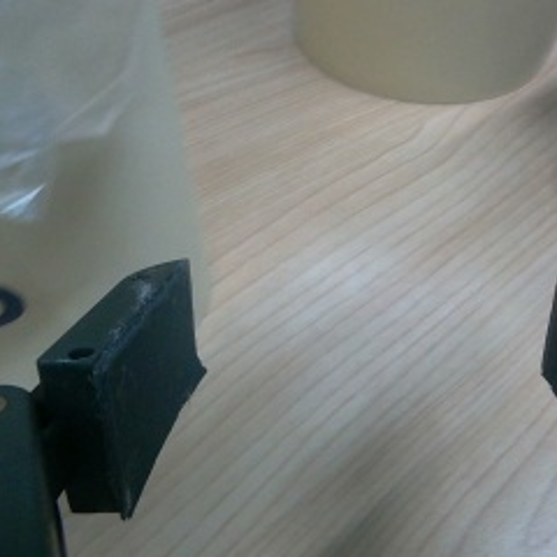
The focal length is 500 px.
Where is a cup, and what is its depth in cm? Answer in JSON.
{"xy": [421, 52], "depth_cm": 20.8}
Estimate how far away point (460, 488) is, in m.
0.131
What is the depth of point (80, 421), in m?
0.059
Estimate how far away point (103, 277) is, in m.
0.113
